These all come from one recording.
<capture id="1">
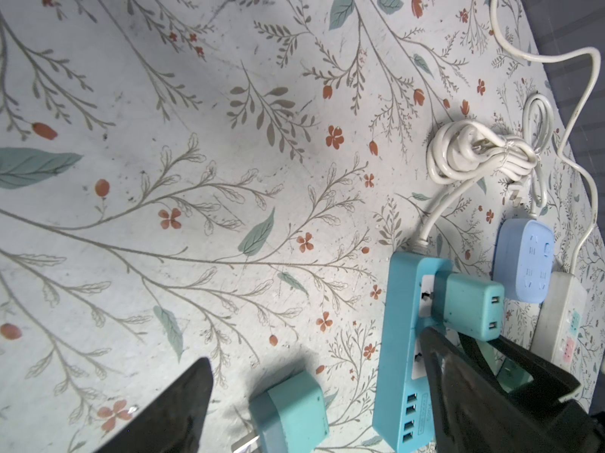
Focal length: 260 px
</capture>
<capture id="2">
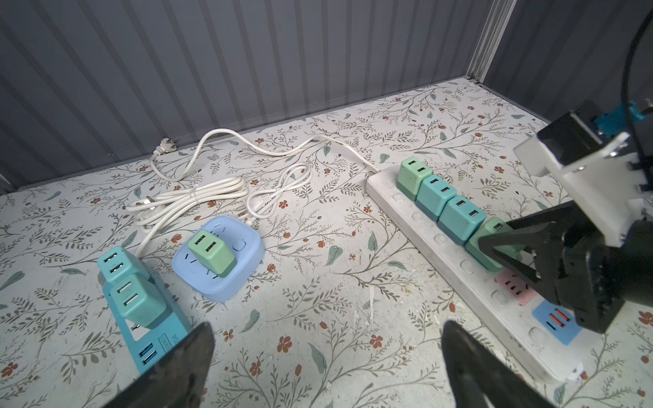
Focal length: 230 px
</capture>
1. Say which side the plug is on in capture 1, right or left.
Right.
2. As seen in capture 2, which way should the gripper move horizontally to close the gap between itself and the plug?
Right.
